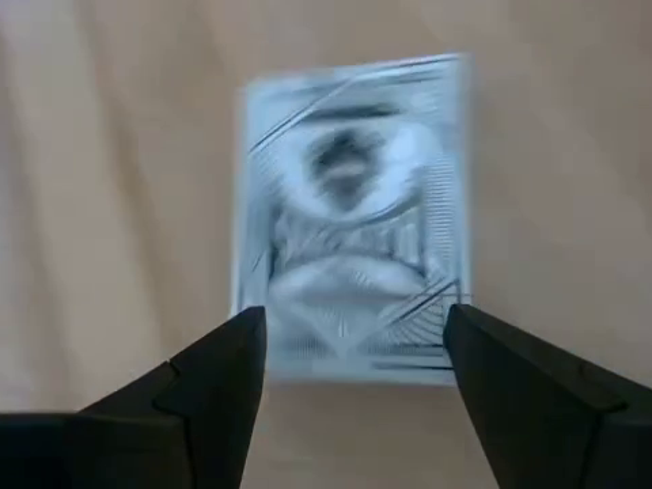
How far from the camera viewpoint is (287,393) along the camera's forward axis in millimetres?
123

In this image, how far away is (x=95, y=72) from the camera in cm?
15.4

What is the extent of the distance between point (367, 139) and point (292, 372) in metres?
0.066

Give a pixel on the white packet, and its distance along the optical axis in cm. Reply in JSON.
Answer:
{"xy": [349, 215], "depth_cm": 11.9}

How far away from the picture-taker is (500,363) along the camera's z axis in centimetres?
8.1

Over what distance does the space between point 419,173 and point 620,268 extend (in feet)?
0.184

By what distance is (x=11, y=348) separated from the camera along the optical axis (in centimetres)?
14.3

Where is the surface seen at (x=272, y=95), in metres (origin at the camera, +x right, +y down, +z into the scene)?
(-0.016, -0.045, 0.132)

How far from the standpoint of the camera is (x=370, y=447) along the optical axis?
0.117m

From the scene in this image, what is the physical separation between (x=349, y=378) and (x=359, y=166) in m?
0.056

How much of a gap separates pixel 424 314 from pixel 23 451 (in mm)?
91

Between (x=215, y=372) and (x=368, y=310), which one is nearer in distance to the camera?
(x=215, y=372)

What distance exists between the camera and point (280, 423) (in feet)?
0.401

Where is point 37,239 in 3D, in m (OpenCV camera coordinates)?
(-0.099, -0.002, 0.147)

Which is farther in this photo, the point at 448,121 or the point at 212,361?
the point at 448,121

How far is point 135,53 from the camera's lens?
15.2 cm

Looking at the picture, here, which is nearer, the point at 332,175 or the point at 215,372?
the point at 215,372

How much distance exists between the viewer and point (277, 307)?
0.393 feet
